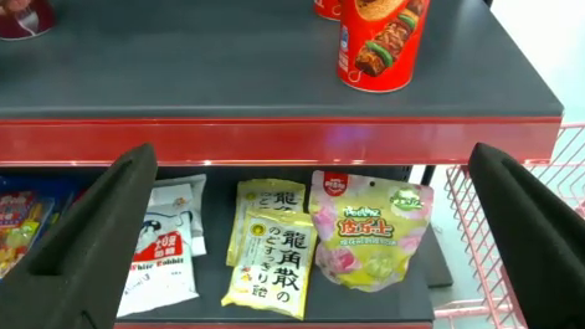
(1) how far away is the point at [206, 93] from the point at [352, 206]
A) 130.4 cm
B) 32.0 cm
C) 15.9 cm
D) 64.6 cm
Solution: B
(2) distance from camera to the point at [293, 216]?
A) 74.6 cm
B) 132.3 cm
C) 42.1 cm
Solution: A
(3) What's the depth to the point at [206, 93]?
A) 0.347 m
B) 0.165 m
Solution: A
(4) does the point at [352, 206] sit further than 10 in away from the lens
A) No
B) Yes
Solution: B
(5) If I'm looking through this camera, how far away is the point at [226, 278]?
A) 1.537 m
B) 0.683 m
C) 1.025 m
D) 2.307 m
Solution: B
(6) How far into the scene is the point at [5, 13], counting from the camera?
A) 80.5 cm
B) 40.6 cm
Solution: B
